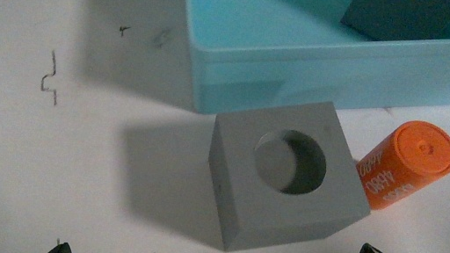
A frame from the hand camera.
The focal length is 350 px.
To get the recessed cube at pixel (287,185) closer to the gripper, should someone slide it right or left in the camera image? left
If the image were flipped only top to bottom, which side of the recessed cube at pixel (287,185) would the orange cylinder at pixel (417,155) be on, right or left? right
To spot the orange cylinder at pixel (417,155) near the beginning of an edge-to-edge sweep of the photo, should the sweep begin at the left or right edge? right
